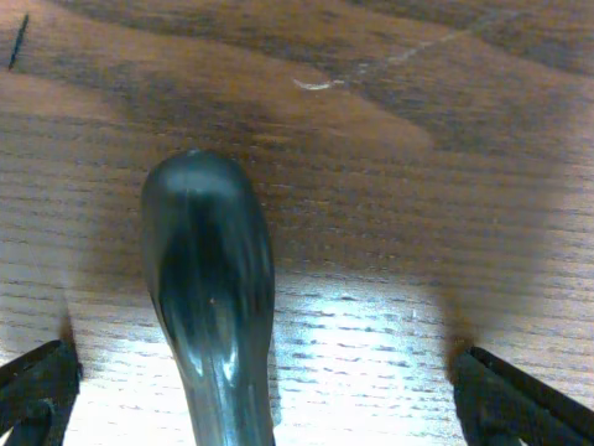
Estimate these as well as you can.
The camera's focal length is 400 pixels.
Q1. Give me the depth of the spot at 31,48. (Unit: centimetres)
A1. 6.9

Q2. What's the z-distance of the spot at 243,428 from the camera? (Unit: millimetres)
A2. 78

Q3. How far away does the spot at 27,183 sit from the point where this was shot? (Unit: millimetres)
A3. 78

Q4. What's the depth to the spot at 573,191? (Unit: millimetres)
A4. 86

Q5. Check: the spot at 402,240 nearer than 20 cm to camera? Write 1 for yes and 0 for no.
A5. 1

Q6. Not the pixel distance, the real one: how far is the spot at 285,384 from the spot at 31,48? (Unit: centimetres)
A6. 9.0

